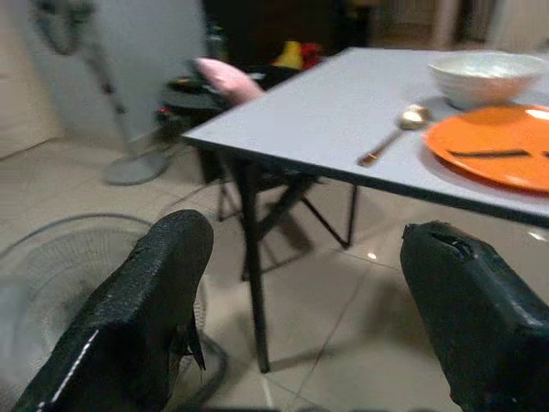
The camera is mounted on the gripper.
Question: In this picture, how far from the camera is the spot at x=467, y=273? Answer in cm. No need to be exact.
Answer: about 7 cm

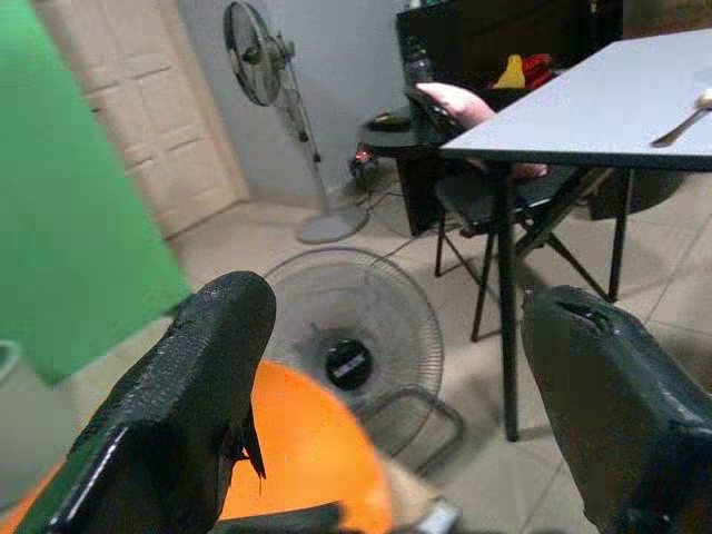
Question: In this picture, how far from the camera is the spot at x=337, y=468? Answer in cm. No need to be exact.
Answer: about 25 cm

